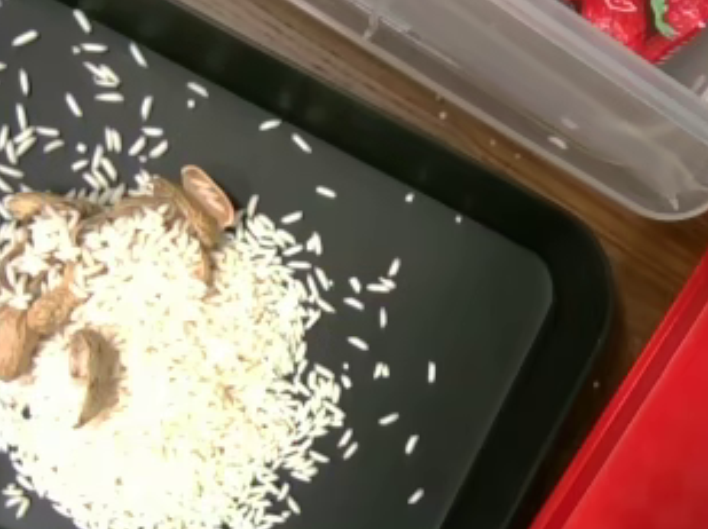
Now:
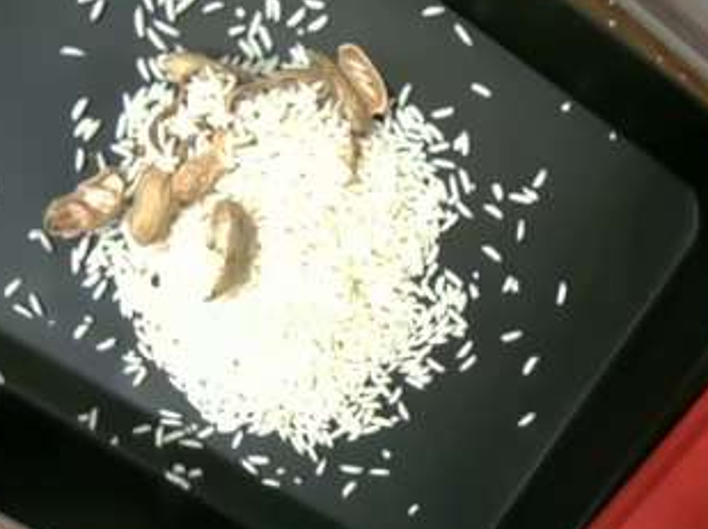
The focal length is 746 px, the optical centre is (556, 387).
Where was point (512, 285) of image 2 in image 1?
[382, 370]
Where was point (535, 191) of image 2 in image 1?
[391, 279]
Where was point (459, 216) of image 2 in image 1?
[321, 312]
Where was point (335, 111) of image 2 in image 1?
[184, 230]
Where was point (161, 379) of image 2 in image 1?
[45, 507]
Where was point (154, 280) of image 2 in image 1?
[25, 412]
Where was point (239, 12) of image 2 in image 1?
[80, 148]
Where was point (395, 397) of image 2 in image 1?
[283, 493]
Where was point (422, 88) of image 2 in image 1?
[268, 197]
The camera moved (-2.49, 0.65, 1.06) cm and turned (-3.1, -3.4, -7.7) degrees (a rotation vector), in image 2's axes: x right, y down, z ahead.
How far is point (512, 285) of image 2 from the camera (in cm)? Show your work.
In image 1: (382, 370)
Lens distortion: small
With the camera's turn undone = (382, 370) rotated by (3.1, 3.4, 7.7) degrees = (434, 310)
Parallax in x = 434 - 512 = -78 px
Pixels from centre = 434 - 556 = -122 px
Depth = (focal length * move right - pixels from centre * move ahead) / parallax = (746 * (-2.49) - (-122) * 1.06) / (-78) = (-1857.54 - (-129.32)) / (-78) = -1728.22 / (-78) = 22.2 cm
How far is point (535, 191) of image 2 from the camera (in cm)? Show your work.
In image 1: (391, 279)
Lens distortion: small
With the camera's turn undone = (391, 279) rotated by (3.1, 3.4, 7.7) degrees = (454, 221)
Parallax in x = 454 - 535 = -81 px
Pixels from centre = 454 - 556 = -102 px
Depth = (focal length * move right - pixels from centre * move ahead) / parallax = (746 * (-2.49) - (-102) * 1.06) / (-81) = (-1857.54 - (-108.12)) / (-81) = -1749.42 / (-81) = 21.6 cm
